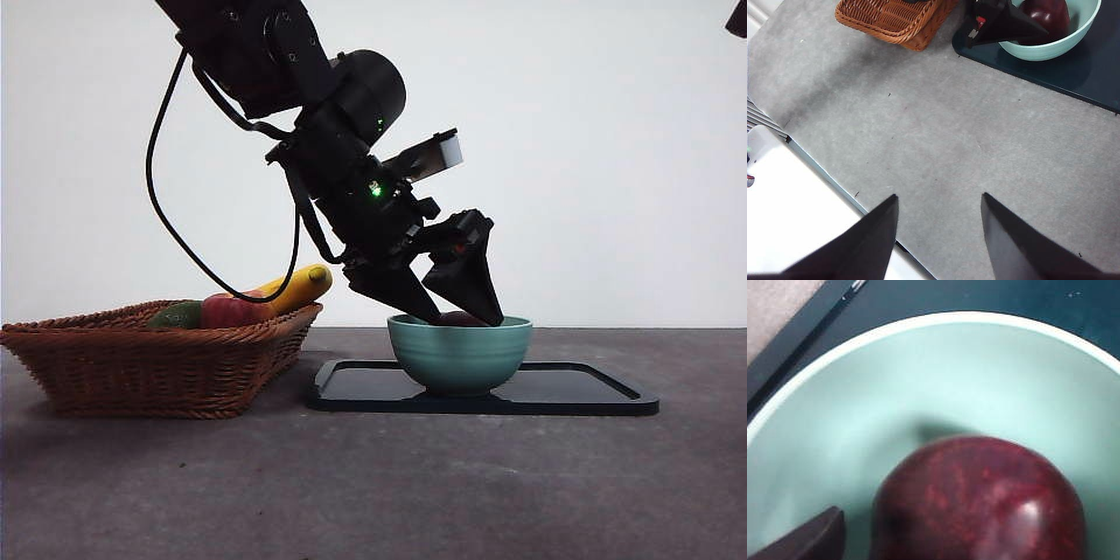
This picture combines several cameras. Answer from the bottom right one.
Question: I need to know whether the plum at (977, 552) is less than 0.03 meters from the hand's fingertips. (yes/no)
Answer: yes

